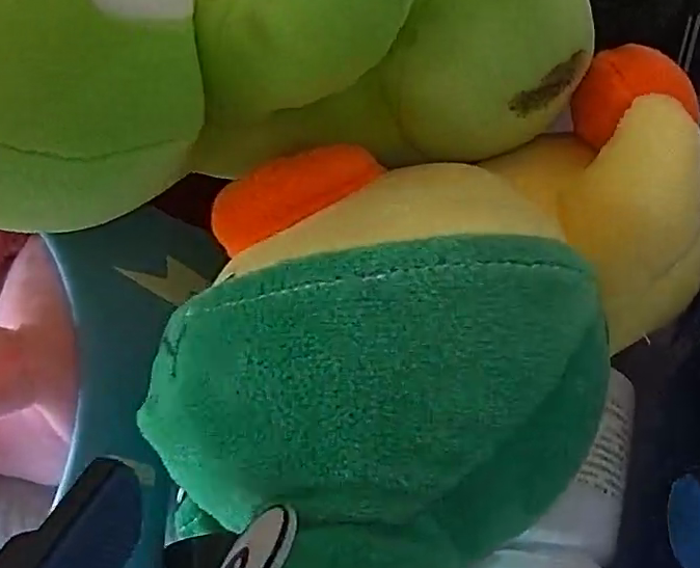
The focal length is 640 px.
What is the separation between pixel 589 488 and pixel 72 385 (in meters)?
0.161

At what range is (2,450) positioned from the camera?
205mm

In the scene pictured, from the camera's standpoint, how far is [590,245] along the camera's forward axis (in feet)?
0.470

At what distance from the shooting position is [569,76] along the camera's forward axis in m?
0.148

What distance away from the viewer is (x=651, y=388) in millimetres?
179

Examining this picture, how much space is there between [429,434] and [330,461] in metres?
0.018

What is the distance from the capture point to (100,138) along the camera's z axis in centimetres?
13.0

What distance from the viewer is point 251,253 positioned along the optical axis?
143mm

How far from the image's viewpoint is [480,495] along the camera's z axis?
0.361 ft

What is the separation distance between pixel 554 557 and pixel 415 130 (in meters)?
0.120

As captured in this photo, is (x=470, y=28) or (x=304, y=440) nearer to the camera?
(x=304, y=440)

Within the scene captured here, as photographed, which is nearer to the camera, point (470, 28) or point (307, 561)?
point (307, 561)

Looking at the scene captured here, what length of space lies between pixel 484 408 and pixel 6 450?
182mm

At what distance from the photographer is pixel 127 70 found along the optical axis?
128 mm

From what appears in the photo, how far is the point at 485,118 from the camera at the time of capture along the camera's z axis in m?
0.147

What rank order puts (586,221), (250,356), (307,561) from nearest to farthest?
(307,561) < (250,356) < (586,221)

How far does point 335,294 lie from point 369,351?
1.3 cm

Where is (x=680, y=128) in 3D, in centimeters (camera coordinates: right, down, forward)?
(8.2, -3.9, 14.1)

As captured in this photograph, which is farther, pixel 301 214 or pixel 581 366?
pixel 301 214

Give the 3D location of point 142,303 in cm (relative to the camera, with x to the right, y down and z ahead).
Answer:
(-6.4, 0.6, 19.1)

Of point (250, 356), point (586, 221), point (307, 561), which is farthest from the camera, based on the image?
point (586, 221)

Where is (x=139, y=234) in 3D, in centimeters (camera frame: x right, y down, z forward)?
(-6.8, -1.6, 19.8)
